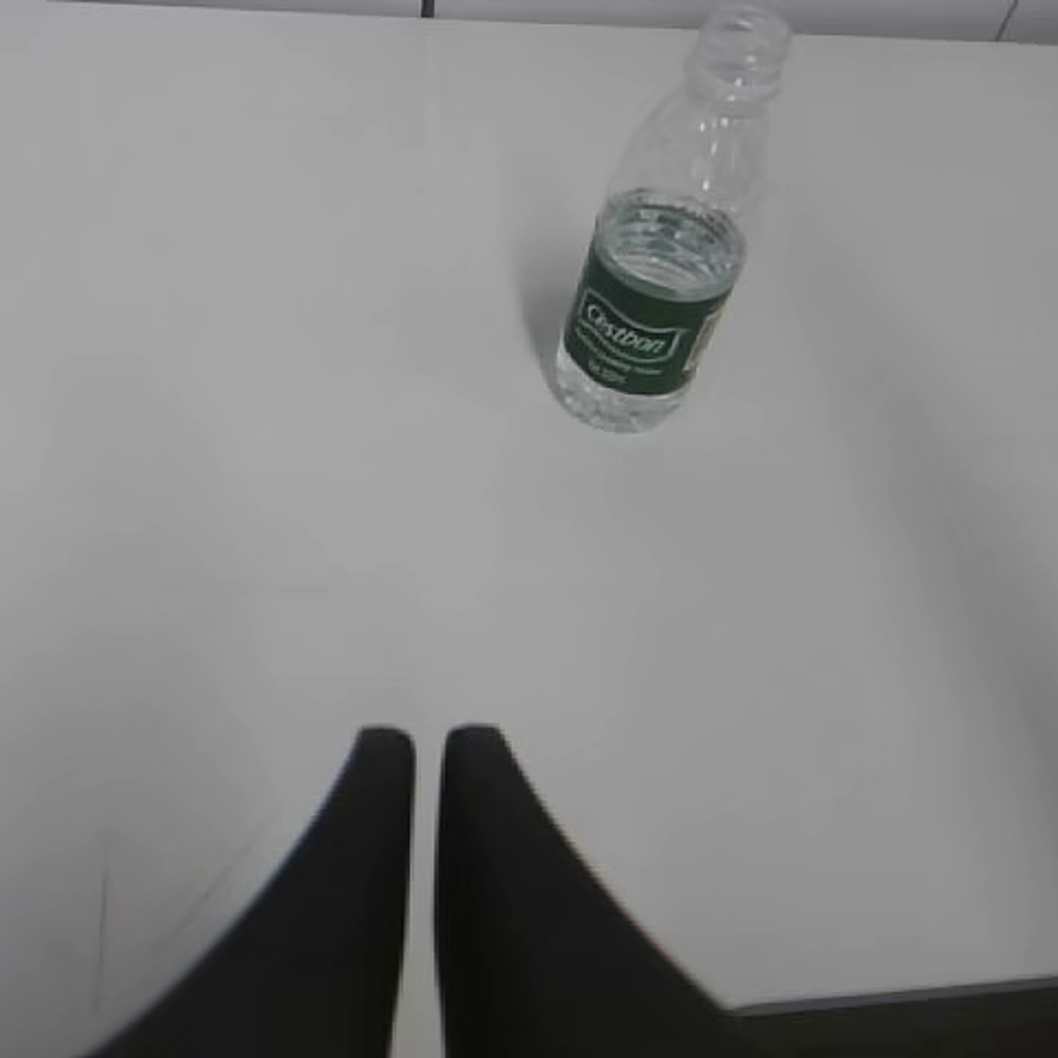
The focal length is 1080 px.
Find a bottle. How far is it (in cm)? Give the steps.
Position in the image: (684, 192)
Opposite edges: (609, 194), (743, 239)
Size in the image = √((743 − 609)² + (239 − 194)²) = 141 px
Real size ≈ 5.2 cm
Depth = focal length × real size / size in the image = 1080 × 5.2 / 141 = 39.8 cm
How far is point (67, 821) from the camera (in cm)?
33.7
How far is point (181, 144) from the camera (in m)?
0.566
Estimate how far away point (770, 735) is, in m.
0.380
